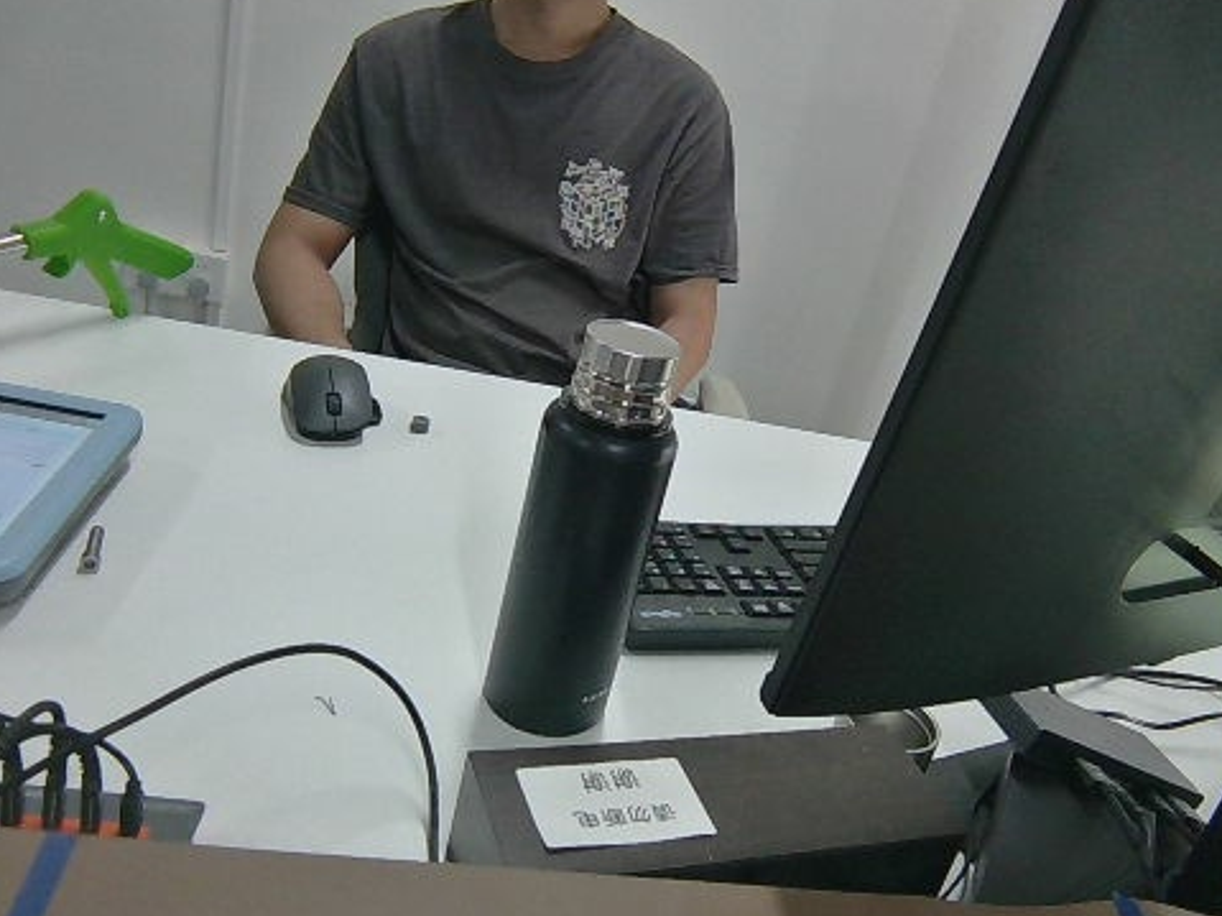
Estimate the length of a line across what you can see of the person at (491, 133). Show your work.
True size ≈ 49.0 cm
Endpoints: (316, 120), (733, 152)
Size in the image = √((733 − 316)² + (152 − 120)²) = 418 px
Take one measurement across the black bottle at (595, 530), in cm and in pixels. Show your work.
True size ≈ 6.8 cm
Endpoints: (520, 514), (650, 543)
Size in the image = √((650 − 520)² + (543 − 514)²) = 133 px
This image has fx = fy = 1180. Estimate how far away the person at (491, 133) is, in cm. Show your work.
Depth = focal length × true size ÷ size in the image = 1180 × 49.0 ÷ 418 = 138.3 cm
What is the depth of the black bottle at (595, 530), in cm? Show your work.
Depth = focal length × true size ÷ size in the image = 1180 × 6.8 ÷ 133 = 60.3 cm
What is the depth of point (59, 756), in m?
0.459
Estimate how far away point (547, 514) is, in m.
0.594
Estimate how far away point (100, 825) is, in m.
0.488
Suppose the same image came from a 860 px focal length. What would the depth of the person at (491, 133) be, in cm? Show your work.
Depth = focal length × true size ÷ size in the image = 860 × 49.0 ÷ 418 = 100.8 cm
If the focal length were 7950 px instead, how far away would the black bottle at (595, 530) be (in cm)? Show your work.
Depth = focal length × true size ÷ size in the image = 7950 × 6.8 ÷ 133 = 406.5 cm
